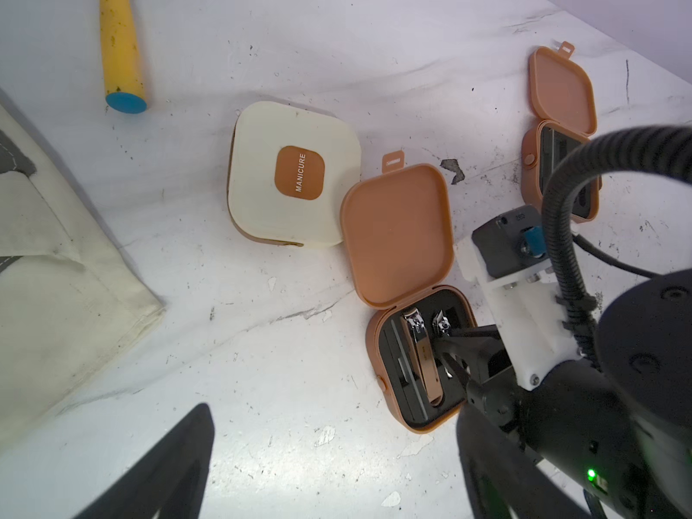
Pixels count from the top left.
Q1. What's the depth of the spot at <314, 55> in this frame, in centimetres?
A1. 28.5 centimetres or so.

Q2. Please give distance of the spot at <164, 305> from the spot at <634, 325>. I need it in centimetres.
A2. Best guess: 26.4 centimetres.

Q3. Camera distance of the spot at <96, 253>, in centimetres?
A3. Somewhere near 20.2 centimetres.

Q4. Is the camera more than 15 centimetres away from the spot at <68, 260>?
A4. Yes.

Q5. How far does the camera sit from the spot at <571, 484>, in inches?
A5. The depth is 12.1 inches.

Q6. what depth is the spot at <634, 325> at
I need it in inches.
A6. I'd estimate 3.9 inches.

